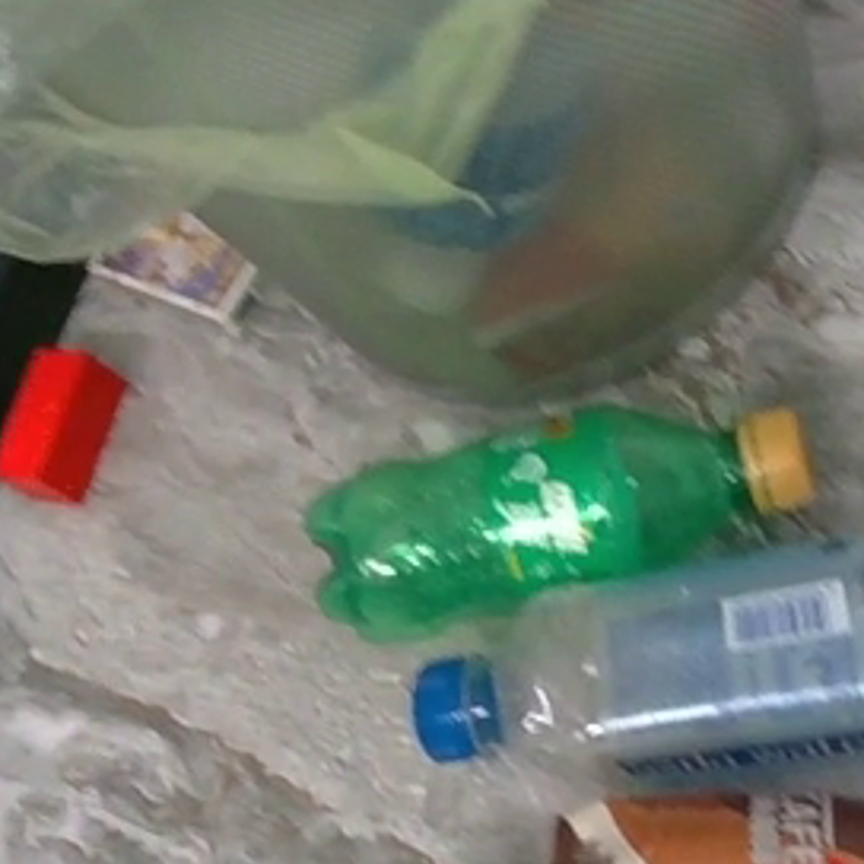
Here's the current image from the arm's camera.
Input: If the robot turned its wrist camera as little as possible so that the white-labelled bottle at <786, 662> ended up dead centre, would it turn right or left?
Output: right
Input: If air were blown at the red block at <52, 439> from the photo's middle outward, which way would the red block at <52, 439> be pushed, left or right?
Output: left
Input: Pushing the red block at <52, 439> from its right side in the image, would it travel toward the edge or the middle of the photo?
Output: the edge
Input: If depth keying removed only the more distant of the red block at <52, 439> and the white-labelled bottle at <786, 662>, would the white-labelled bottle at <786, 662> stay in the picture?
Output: yes
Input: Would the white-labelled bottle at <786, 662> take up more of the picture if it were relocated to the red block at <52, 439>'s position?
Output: no
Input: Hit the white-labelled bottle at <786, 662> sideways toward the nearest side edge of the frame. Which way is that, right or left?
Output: right
